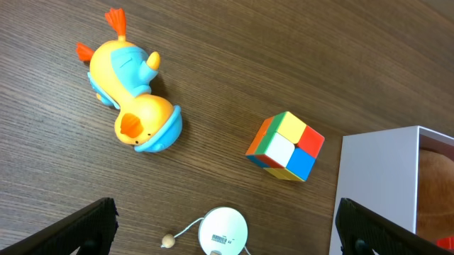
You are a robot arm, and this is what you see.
Picture this frame reflected across its horizontal center line. On which side of the cube @ 286,145, left or right, does the yellow-and-blue duck toy @ 123,68 land?
Answer:
Left
If you nudge a selection box from the cube @ 286,145 to the yellow-and-blue duck toy @ 123,68 on this image using arrow keys, do you press left or right?
Answer:
Left
Which of the brown plush toy @ 435,187 or the cube @ 286,145 has the larger y coordinate if y increases upward in the image?
Answer:
The cube
Compared with the yellow-and-blue duck toy @ 123,68, does the cube @ 286,145 have more room between it and the photo's top edge?
Answer:
Yes
